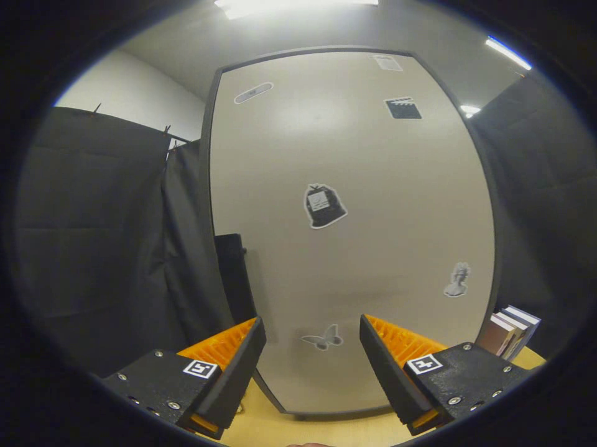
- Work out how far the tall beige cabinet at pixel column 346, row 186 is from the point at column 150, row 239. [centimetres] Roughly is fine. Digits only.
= 126
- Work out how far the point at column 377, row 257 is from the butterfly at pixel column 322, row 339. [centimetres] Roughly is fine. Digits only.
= 13
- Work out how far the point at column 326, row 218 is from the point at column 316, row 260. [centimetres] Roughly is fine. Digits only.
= 5
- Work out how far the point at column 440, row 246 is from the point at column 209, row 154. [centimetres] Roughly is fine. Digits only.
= 32
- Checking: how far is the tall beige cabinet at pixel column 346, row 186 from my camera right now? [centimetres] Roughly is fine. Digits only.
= 21
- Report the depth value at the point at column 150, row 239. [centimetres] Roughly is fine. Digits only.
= 99
